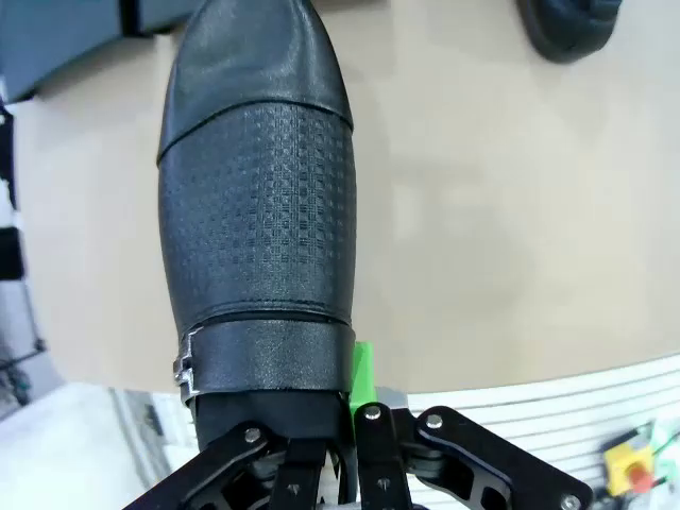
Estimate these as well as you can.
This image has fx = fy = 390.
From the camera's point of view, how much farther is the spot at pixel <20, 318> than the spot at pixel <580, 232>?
Around 128.2cm.
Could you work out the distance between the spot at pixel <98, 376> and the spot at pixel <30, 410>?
Around 129.0cm.
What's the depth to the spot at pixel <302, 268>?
Around 12.2cm.
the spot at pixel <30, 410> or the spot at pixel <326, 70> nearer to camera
The spot at pixel <326, 70>.
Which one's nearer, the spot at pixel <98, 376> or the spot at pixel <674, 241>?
The spot at pixel <674, 241>.
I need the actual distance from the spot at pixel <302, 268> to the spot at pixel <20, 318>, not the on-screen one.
Around 231.9cm.
